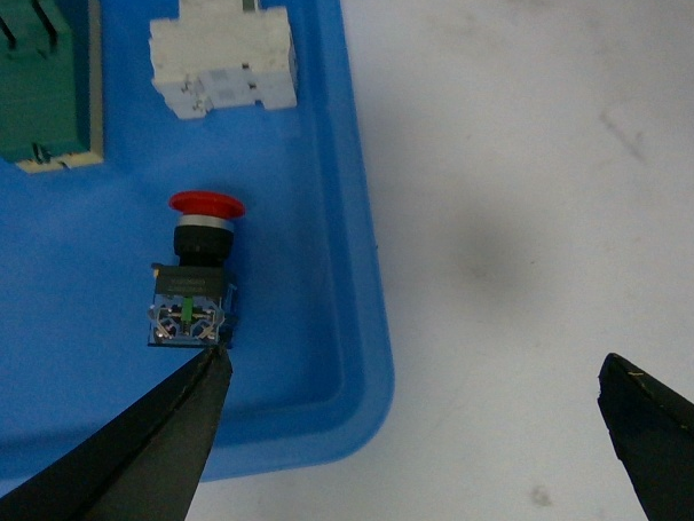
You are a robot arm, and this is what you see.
The gap between the jaw tips and the blue tray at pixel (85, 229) is about 23 cm.
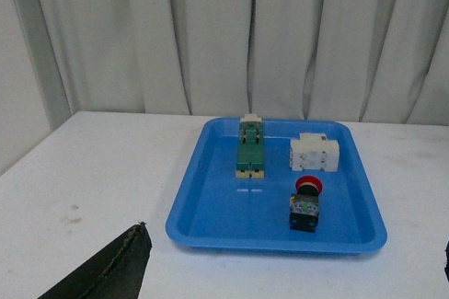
The gap between the jaw tips and the blue tray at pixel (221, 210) is about 41 cm.
